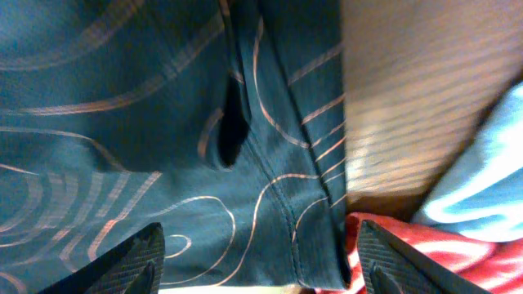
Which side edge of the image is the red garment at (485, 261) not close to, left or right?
left

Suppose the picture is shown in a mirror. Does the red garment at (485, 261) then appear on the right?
no

